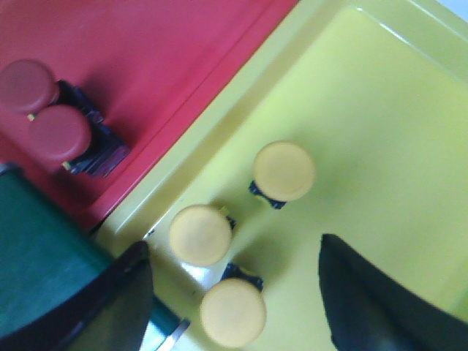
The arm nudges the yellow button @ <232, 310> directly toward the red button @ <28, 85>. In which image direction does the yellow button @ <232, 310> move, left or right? Left.
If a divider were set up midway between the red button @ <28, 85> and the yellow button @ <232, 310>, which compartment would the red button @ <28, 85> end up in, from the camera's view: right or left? Left.
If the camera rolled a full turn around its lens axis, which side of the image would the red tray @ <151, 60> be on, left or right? Left.
